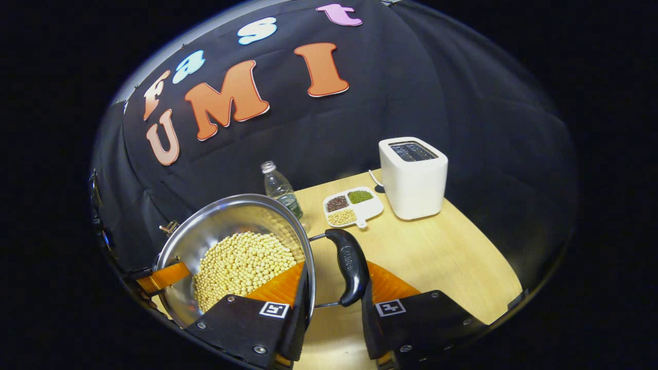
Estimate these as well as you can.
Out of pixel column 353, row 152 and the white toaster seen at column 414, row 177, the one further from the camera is pixel column 353, row 152.
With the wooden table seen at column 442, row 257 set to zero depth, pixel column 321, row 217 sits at 23 cm.
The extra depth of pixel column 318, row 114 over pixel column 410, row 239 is 27 cm.
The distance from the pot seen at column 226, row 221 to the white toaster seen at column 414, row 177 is 35 cm.
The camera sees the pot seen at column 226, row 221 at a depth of 22 cm.
